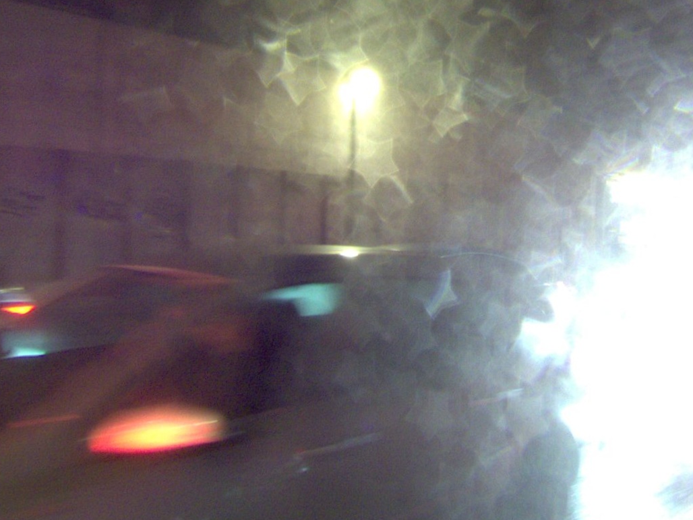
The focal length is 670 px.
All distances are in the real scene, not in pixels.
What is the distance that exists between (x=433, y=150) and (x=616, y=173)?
895 cm

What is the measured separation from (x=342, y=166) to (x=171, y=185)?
3.92 m

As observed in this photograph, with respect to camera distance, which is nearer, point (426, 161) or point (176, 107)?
point (176, 107)

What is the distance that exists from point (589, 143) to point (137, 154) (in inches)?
573

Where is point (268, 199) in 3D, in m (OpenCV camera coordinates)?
(-1.51, -1.14, 13.13)

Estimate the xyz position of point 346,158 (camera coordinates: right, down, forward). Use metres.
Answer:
(0.01, -2.10, 14.36)

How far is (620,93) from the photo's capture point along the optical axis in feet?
58.4

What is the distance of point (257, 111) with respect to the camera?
42.3 ft

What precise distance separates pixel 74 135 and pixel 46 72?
1.00 meters

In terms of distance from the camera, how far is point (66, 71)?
10610 mm

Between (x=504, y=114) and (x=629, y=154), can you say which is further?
(x=629, y=154)

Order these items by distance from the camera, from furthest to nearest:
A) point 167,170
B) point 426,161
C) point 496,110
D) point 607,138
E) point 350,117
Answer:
point 607,138, point 496,110, point 426,161, point 350,117, point 167,170

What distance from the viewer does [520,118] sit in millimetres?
18237

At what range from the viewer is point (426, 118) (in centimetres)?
1589

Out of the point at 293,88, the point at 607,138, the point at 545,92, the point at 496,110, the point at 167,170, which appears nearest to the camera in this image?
the point at 167,170

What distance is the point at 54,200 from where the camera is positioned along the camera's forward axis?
10.6m

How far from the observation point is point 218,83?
12324 millimetres

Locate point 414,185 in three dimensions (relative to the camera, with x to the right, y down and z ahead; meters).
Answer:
(1.61, -1.69, 15.69)

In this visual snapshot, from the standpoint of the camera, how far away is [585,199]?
20.4 m

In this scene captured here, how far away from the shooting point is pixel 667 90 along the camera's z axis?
17440mm

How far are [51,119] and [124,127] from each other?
46.0 inches

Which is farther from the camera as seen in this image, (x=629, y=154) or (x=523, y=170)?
(x=629, y=154)

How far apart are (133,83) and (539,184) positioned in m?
11.9
